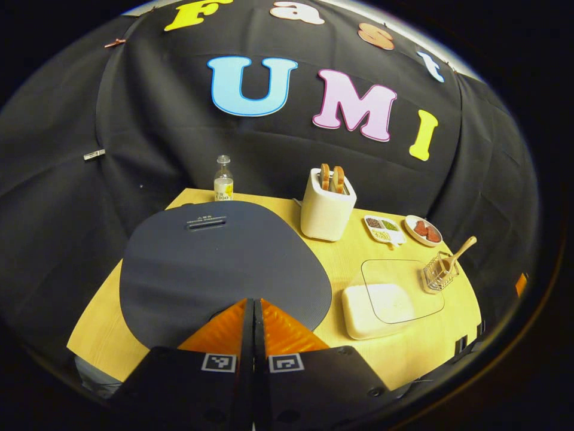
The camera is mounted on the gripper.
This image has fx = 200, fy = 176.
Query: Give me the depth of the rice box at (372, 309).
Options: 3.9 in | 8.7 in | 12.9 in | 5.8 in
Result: 12.9 in
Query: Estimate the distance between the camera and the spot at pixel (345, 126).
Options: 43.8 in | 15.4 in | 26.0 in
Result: 26.0 in
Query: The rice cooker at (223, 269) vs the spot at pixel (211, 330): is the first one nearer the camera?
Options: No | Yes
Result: No
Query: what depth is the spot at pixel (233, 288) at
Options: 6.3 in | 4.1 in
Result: 6.3 in
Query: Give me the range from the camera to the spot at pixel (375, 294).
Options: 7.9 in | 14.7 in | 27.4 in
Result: 14.7 in
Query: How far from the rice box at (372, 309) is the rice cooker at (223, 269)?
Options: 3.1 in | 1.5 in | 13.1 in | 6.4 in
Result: 13.1 in
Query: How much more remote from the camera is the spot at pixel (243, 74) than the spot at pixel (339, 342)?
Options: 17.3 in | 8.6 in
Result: 8.6 in
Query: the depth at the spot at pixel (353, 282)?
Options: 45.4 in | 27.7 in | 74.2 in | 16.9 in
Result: 16.9 in
